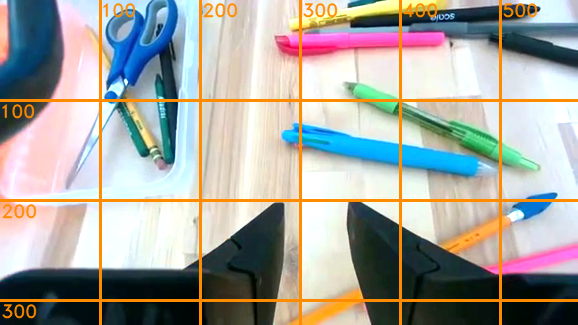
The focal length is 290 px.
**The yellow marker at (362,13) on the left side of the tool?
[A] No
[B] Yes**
A

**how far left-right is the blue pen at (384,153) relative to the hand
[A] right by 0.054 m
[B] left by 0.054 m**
A

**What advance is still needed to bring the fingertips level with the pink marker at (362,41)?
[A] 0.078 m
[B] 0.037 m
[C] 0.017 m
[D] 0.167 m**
D

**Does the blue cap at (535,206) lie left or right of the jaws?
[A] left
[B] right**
B

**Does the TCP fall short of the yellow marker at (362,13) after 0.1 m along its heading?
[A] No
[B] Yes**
B

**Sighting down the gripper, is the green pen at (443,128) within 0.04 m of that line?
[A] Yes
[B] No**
B

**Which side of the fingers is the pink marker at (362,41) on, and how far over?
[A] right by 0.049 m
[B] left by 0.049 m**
A

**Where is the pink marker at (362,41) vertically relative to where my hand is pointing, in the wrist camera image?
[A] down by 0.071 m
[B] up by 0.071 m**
B

